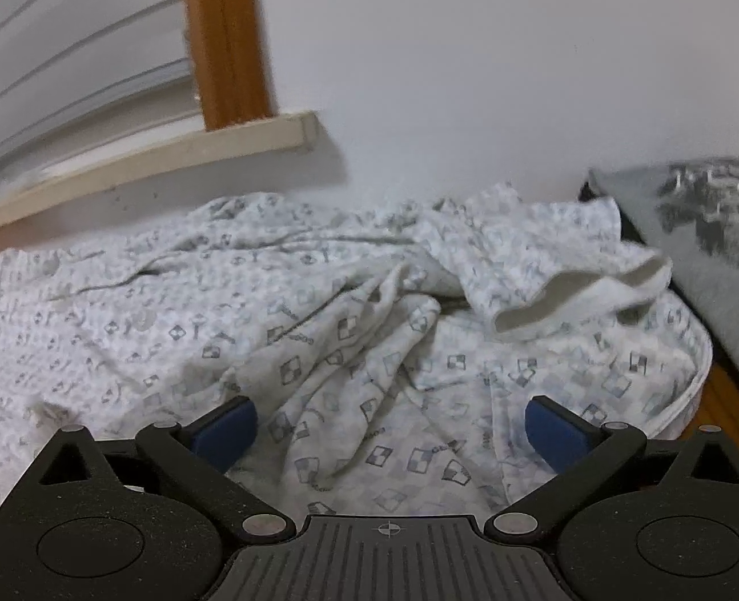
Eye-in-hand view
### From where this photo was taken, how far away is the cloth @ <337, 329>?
208 millimetres

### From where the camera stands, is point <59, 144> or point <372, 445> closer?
point <372, 445>

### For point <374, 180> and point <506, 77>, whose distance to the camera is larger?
point <374, 180>

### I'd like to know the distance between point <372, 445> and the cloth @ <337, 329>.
68 millimetres

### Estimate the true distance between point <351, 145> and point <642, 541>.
387 millimetres

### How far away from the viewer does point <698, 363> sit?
144 millimetres

